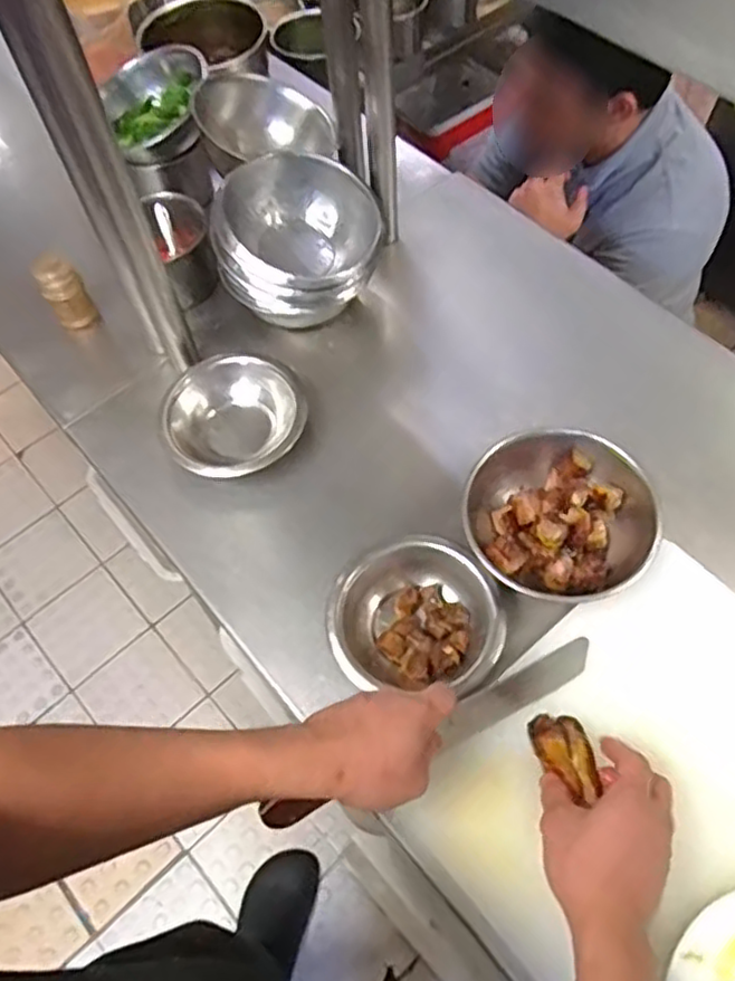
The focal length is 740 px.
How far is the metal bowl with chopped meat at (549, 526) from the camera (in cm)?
68.9
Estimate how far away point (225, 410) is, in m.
0.747
